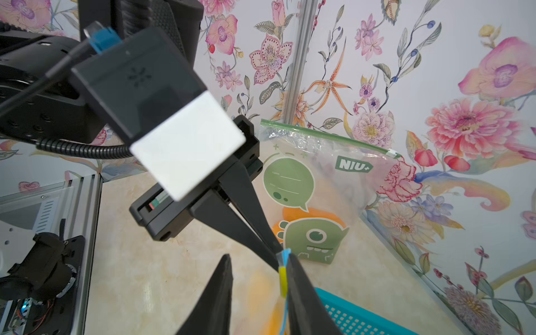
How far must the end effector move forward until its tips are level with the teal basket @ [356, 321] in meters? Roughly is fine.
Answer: Around 0.12 m forward.
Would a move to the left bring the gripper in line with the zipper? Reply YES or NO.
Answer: NO
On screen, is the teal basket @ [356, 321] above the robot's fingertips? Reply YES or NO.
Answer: NO.
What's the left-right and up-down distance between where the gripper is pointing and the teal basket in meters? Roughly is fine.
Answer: Approximately 0.17 m right and 0.30 m down.
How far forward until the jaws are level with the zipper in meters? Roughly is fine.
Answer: Around 0.27 m to go.
